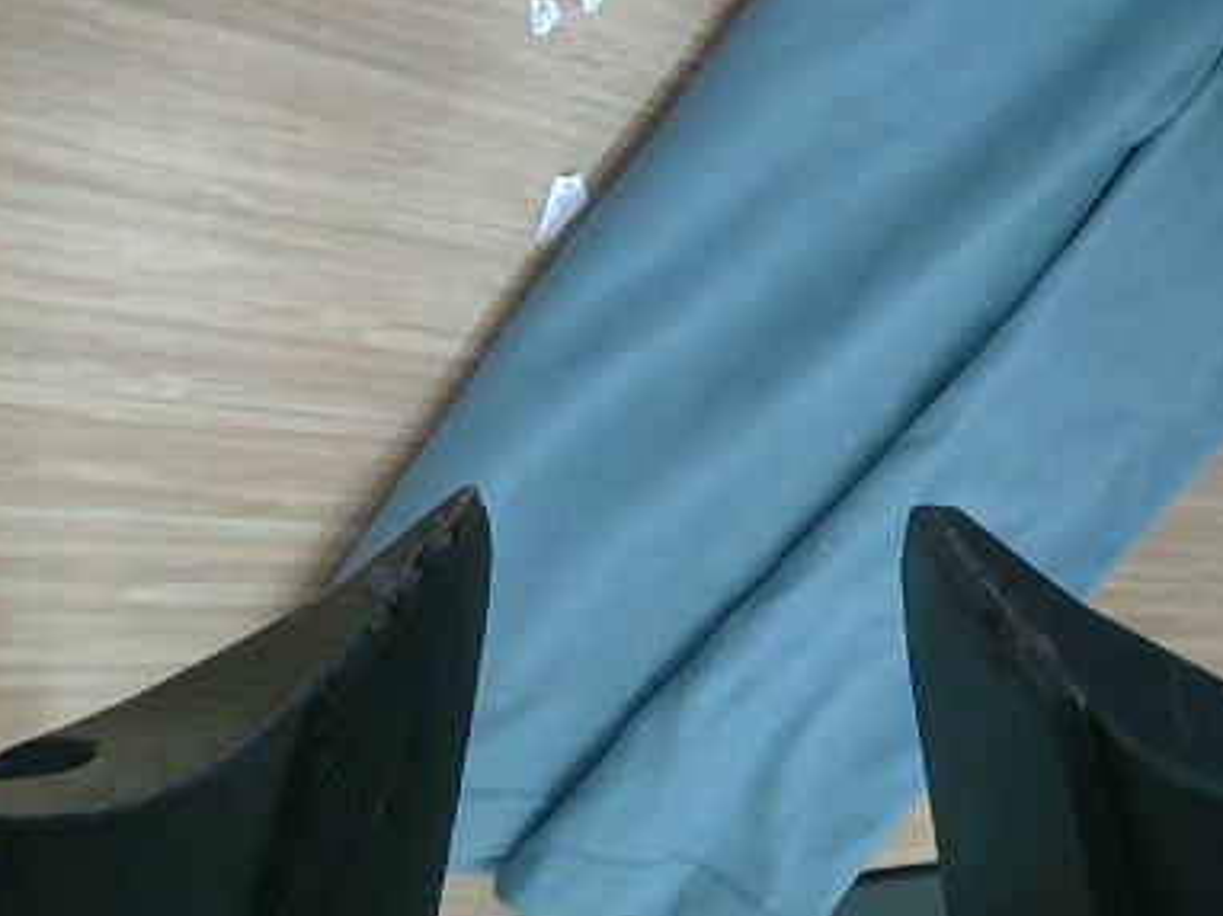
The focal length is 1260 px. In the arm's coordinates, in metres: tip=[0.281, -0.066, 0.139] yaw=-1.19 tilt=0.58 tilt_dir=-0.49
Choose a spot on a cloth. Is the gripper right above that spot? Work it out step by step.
Cloth: at (974, 238)
Where the gripper would land: (418, 164)
Offset right in the picture: about 0.140 m
Offset up in the picture: about -0.043 m
Picture right, in the arm's axes = (cos(yaw), sin(yaw)) = (cos(-1.19), sin(-1.19)) = (0.372, -0.928)
Picture up, in the arm's axes = (-sin(yaw), cos(yaw)) = (0.928, 0.372)
Move = offset right * picture right + offset up * picture up = 0.140 * (0.372, -0.928) + (-0.043) * (0.928, 0.372) = (0.012, -0.146) m
Target = tip + move = (0.281, -0.066) + (0.012, -0.146) = (0.293, -0.212) m
Length of the move = sqrt(0.012^2 + (-0.146)^2) = 0.146 m
Lined up (within 0.02 m)? 0.146 >= 0.02, so no
